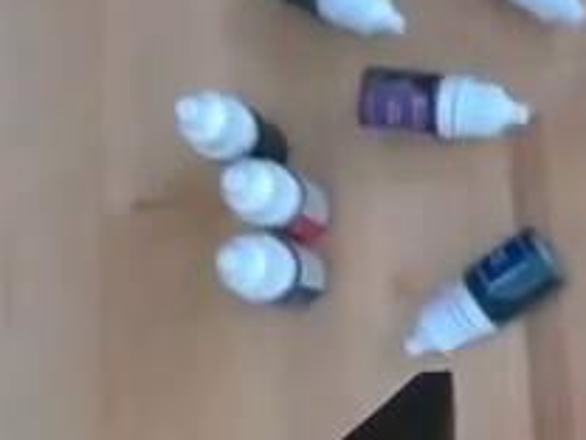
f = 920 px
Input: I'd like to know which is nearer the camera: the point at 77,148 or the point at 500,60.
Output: The point at 500,60
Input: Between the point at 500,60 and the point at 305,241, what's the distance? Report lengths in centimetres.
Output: 7.9 cm
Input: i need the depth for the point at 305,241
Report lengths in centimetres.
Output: 27.7 cm
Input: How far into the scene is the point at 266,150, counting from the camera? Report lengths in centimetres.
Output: 27.8 cm
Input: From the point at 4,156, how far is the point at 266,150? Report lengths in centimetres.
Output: 10.0 cm
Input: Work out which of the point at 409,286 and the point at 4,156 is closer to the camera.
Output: The point at 409,286
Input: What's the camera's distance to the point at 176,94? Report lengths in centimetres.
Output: 30.8 cm
